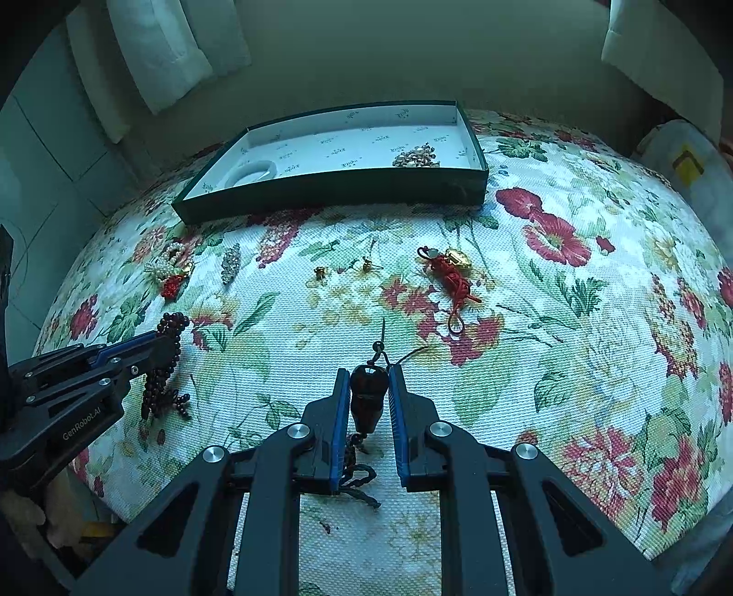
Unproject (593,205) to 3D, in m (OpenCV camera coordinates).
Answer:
(0.228, -0.104, 0.205)

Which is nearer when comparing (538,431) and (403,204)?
(538,431)

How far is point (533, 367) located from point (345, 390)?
108mm

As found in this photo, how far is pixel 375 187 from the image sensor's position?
219 mm

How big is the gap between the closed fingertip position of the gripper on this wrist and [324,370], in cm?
3.9

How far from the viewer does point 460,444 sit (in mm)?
71

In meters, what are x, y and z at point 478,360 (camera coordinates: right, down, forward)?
(0.061, 0.030, 0.147)

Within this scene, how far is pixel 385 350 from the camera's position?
159 mm

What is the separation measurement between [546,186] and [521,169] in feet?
0.118

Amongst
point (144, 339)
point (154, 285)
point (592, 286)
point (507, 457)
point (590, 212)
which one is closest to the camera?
point (507, 457)

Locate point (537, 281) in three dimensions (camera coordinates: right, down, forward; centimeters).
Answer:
(11.5, -1.7, 16.9)

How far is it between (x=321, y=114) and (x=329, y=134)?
3.8 cm

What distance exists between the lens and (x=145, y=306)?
21.6cm

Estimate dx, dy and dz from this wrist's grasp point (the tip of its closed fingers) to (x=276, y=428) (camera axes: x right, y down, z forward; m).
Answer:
(-0.053, 0.031, 0.012)

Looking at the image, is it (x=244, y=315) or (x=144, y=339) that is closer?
(x=144, y=339)

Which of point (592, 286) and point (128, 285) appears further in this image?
point (128, 285)

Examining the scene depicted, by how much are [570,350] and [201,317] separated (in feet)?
0.860

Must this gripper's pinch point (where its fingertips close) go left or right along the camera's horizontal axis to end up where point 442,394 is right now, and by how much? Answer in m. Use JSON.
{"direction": "right", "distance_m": 0.037}

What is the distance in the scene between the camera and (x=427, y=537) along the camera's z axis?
0.099 meters

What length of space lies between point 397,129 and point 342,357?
31.8 centimetres

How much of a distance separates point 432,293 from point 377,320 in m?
0.039

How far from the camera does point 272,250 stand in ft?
0.729

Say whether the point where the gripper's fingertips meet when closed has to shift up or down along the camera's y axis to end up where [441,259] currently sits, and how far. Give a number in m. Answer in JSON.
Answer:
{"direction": "up", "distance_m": 0.067}

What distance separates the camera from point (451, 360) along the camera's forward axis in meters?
0.150

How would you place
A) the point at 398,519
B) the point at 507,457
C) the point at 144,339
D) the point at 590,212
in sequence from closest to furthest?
the point at 507,457 < the point at 398,519 < the point at 144,339 < the point at 590,212

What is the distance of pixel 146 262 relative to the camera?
26.0cm

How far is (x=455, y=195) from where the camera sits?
214mm
